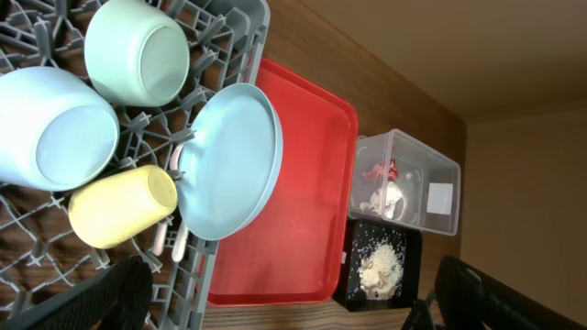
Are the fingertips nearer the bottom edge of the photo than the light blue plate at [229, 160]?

yes

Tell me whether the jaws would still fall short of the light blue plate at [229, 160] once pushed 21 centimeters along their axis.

yes

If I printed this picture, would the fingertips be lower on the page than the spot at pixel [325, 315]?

no

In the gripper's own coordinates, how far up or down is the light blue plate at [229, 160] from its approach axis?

8.3 centimeters down

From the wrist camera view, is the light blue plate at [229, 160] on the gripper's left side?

yes

